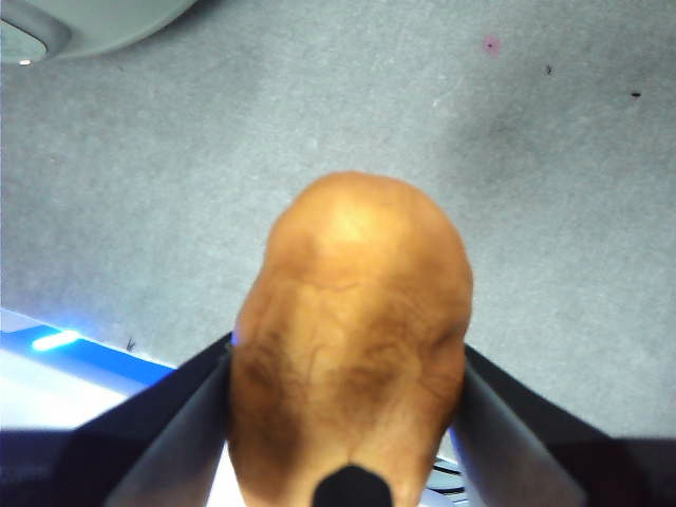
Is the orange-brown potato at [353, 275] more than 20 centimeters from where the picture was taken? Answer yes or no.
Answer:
no
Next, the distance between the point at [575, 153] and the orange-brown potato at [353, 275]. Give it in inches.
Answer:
about 9.9 inches
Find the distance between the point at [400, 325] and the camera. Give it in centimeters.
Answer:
about 9.0 centimeters
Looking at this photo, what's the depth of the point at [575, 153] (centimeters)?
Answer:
about 29.0 centimeters
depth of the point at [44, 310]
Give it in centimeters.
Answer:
about 31.7 centimeters
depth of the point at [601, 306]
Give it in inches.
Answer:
about 11.8 inches
